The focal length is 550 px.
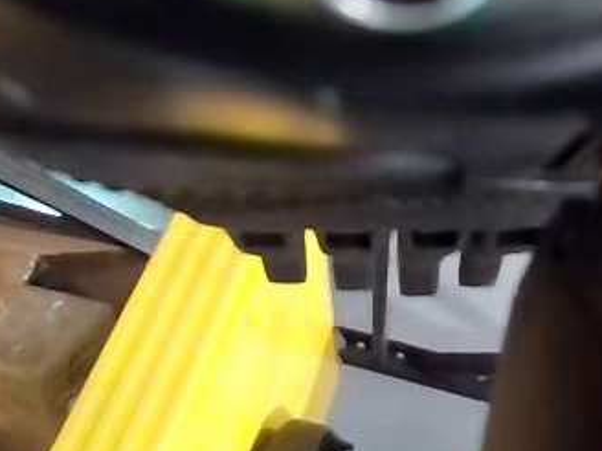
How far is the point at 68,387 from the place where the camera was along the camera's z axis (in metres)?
0.407

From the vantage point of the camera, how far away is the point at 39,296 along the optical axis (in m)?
0.453

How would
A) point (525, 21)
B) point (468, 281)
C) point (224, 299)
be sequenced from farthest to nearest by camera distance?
point (224, 299)
point (468, 281)
point (525, 21)

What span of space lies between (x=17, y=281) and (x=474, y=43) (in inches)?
19.66

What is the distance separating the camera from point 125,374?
0.234 meters

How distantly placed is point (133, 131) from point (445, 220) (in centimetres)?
3.9

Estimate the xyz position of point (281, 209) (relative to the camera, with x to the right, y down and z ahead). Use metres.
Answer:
(-0.002, -0.002, 0.077)

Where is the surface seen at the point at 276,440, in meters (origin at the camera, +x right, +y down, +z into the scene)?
(-0.018, 0.144, 0.354)

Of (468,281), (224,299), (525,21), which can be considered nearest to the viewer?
(525,21)

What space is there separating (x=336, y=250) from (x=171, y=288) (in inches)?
6.72

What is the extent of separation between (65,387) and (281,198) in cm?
38.9

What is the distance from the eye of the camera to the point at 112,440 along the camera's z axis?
0.724 feet

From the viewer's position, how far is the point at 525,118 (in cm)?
5.1

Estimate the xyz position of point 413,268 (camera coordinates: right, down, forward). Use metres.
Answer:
(0.023, 0.009, 0.109)

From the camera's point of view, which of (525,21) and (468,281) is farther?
(468,281)

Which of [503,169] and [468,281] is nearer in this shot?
[503,169]

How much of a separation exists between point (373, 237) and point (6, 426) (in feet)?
1.386

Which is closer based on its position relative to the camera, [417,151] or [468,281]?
[417,151]

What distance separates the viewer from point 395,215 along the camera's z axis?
0.074 meters

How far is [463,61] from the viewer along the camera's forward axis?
0.162 feet

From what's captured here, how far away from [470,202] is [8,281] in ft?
1.606

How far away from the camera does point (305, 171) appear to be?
0.208 feet

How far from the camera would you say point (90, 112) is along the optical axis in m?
0.057
